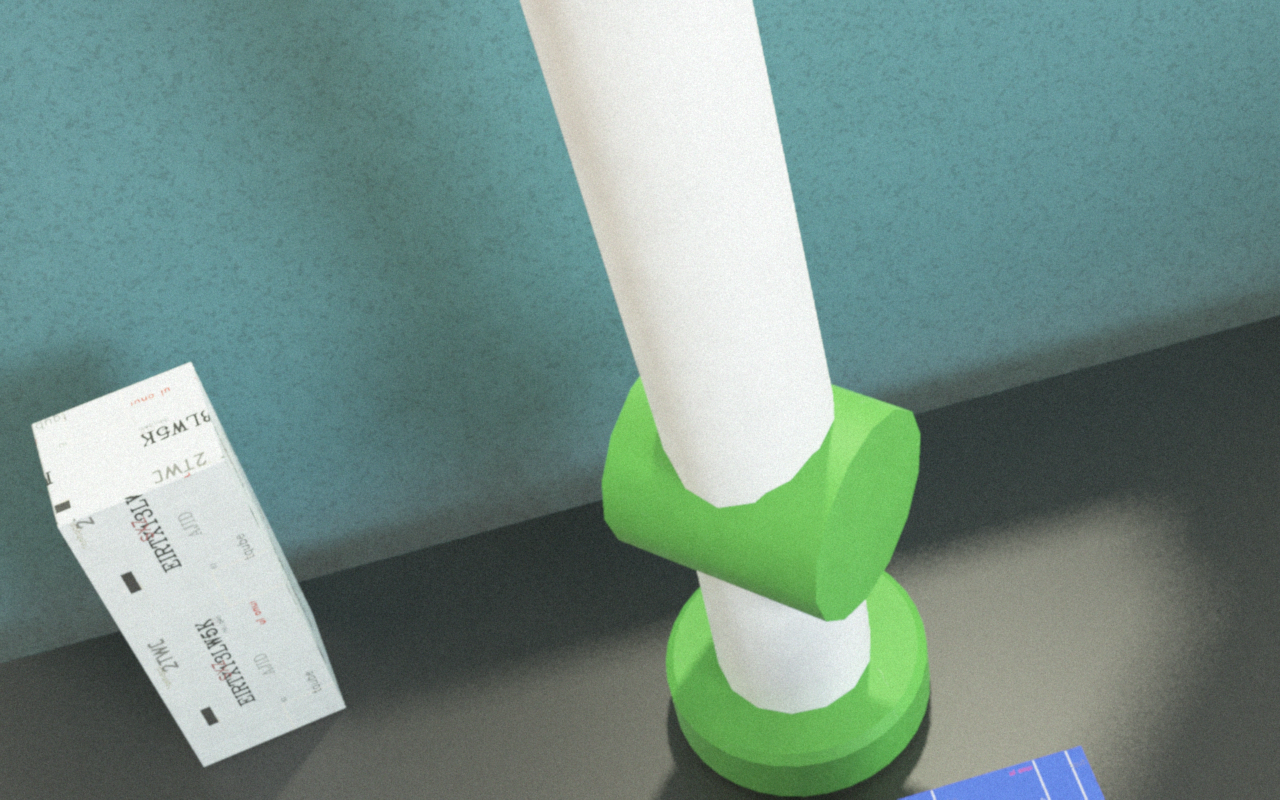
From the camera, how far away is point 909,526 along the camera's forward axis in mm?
1073

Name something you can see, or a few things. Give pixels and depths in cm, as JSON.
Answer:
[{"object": "box", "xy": [187, 563], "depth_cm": 94.2}]

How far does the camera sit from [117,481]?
0.908 meters

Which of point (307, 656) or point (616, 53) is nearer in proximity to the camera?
point (616, 53)

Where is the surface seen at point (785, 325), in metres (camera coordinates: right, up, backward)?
(0.054, 0.027, -0.779)

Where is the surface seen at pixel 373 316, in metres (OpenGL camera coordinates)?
(-0.133, 0.042, -1.054)

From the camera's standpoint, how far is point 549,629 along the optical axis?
106.7 centimetres

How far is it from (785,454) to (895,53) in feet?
0.856

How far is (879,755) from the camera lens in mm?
972

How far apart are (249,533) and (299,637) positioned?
83mm

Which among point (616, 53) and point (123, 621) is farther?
point (123, 621)

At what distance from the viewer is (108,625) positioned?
3.886 feet

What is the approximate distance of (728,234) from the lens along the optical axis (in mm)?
725

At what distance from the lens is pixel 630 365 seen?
1.120 meters

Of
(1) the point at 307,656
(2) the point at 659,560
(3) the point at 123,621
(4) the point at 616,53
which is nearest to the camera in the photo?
(4) the point at 616,53

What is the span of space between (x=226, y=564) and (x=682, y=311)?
30.1cm

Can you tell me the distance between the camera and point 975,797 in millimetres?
779

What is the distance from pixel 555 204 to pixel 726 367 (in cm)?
26.9
